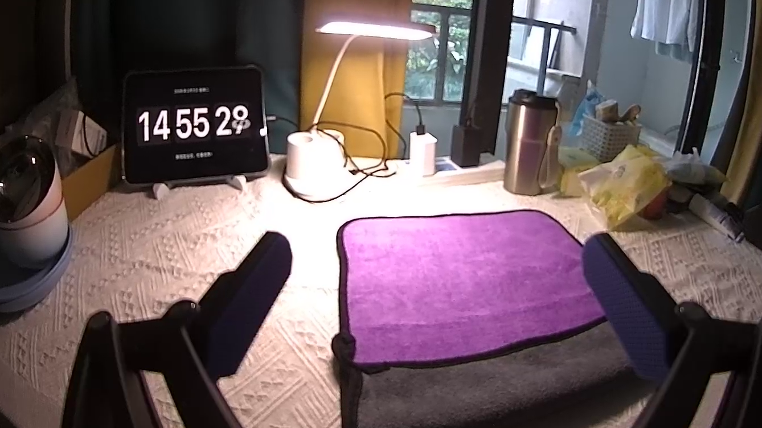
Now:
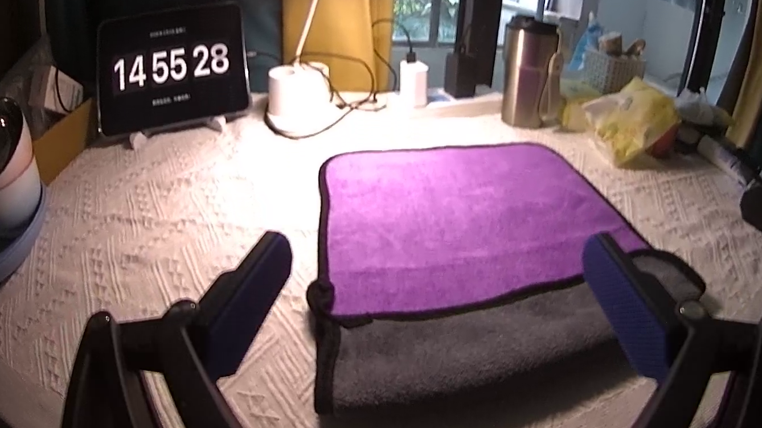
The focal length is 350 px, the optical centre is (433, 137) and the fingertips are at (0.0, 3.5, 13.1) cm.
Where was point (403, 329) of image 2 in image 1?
[416, 375]
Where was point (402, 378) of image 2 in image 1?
[416, 414]
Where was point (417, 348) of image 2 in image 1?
[428, 391]
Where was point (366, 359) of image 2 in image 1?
[385, 399]
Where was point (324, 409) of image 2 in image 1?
out of view
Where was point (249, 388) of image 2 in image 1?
[281, 422]
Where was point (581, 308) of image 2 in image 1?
[569, 358]
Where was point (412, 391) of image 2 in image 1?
[425, 425]
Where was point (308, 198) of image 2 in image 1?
[327, 260]
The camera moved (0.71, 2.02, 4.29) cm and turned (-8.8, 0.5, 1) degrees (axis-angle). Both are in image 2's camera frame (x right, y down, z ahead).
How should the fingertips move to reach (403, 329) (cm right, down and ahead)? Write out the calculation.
Same point in image 1: (416, 375)
Lens distortion: too large to triangulate
Depth ≈ 19.7 cm
Right of the camera ≈ -1.9 cm
Down from the camera ≈ 12.2 cm
From the fingertips = (right, down, depth) − fingertips = (-1.9, 12.2, 19.7) − (0.0, 3.5, 13.1) = (-1.9, 8.7, 6.6) cm
Would the fingertips close on that exact spot? no
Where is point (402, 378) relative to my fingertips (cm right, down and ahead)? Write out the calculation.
Same point in image 1: (416, 414)
Lens distortion: too large to triangulate
Depth ≈ 15.8 cm
Right of the camera ≈ -1.7 cm
Down from the camera ≈ 13.2 cm
From the fingertips = (right, down, depth) − fingertips = (-1.7, 13.2, 15.8) − (0.0, 3.5, 13.1) = (-1.7, 9.7, 2.7) cm
Would the fingertips close on that exact spot? no
